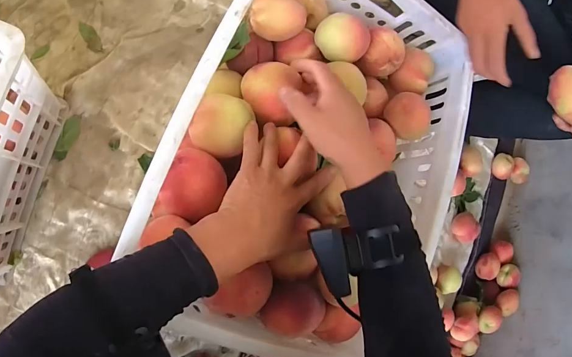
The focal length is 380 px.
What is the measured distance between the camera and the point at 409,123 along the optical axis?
0.511 meters

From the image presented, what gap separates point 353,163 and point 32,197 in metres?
0.503

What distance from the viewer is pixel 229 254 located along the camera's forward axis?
32.4 centimetres

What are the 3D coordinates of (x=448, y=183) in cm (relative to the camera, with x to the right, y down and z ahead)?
(22.2, 0.8, 47.7)

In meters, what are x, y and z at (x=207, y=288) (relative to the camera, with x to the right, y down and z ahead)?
(-0.064, 0.092, 0.298)

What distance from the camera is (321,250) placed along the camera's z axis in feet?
1.148

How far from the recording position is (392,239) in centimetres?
32.3

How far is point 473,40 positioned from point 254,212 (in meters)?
0.342

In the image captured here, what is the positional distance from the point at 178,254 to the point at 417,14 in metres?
0.463

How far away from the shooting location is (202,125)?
0.404 meters

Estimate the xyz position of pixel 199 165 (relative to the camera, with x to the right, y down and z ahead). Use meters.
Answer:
(-0.091, -0.014, 0.387)

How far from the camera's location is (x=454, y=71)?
1.733ft

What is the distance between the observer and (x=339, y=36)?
46.7 centimetres

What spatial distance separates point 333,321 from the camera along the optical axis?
0.458m

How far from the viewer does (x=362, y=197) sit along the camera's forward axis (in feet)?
1.120
